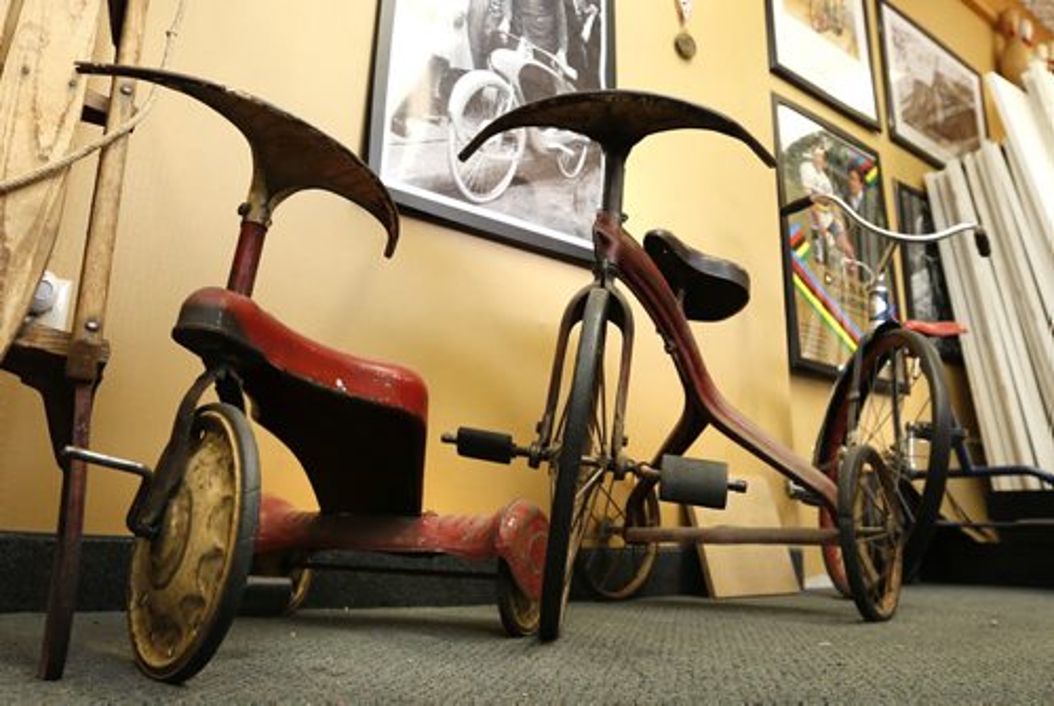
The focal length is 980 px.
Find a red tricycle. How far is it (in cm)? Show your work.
Position in the image: (302, 414)
Edge pixels: (264, 102), (298, 599)
Apparent size = √((298 - 264)² + (599 - 102)²) = 498 px
Physical size ≈ 47.5 cm
Distance from the camera = focal length · physical size / apparent size = 980 · 47.5 / 498 = 93.5 cm
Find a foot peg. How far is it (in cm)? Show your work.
Position in the image: (696, 481)
Edge pixels: (660, 475), (745, 492)
Apparent size = √((745 - 660)² + (492 - 475)²) = 87 px
Physical size ≈ 9.5 cm
Distance from the camera = focal length · physical size / apparent size = 980 · 9.5 / 87 = 107.0 cm
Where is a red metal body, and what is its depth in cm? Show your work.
Position in the image: (350, 443)
Edge pixels: (186, 300), (536, 595)
Apparent size = √((536 - 186)² + (595 - 300)²) = 458 px
Physical size ≈ 47.3 cm
Distance from the camera = focal length · physical size / apparent size = 980 · 47.3 / 458 = 101.2 cm
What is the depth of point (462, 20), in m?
1.549
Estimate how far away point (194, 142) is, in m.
1.246
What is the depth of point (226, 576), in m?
0.755
